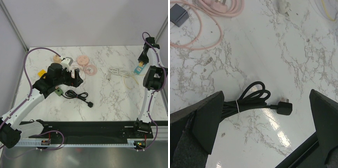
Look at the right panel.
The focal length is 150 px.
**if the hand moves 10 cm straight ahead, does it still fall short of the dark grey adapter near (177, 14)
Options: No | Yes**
Yes

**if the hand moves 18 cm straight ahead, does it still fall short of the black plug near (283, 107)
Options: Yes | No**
No

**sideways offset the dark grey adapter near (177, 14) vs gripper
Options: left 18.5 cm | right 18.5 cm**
left 18.5 cm

